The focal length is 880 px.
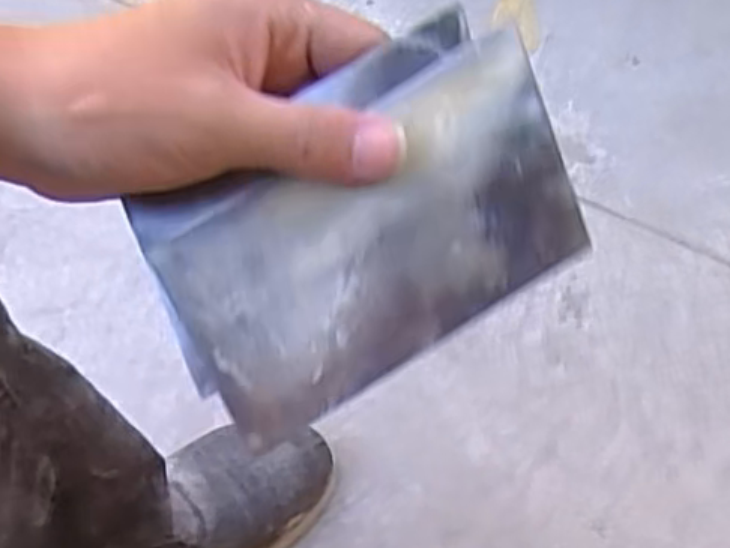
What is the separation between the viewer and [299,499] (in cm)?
67.6

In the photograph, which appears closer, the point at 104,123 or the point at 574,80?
the point at 104,123

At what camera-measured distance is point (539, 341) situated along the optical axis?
0.748 metres

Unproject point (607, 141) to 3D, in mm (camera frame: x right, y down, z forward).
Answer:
(231, -126, 829)

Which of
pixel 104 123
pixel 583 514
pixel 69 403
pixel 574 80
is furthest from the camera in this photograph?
pixel 574 80

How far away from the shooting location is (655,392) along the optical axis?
0.729m

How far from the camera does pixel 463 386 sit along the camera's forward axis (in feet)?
2.414

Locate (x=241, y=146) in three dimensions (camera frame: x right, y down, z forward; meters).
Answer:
(-0.037, -0.038, 0.264)

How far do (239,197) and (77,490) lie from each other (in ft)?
0.823

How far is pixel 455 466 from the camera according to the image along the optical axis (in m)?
0.713

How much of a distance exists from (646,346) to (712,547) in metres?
0.166

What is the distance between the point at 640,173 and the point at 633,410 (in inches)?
9.06

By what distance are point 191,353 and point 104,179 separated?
0.060m

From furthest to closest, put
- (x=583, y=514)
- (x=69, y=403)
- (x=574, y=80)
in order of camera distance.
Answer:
1. (x=574, y=80)
2. (x=583, y=514)
3. (x=69, y=403)

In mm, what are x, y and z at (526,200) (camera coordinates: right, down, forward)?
(48, -22, 261)

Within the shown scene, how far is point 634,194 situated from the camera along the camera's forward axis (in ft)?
2.649

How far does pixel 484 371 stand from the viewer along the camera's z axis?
0.739 meters

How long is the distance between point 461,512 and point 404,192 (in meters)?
0.482

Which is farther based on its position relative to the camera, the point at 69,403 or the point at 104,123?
the point at 69,403

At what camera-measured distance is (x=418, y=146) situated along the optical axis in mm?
271

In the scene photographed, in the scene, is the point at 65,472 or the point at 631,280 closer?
the point at 65,472

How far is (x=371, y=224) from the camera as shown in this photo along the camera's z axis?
27.0 centimetres

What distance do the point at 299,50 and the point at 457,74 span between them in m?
0.051
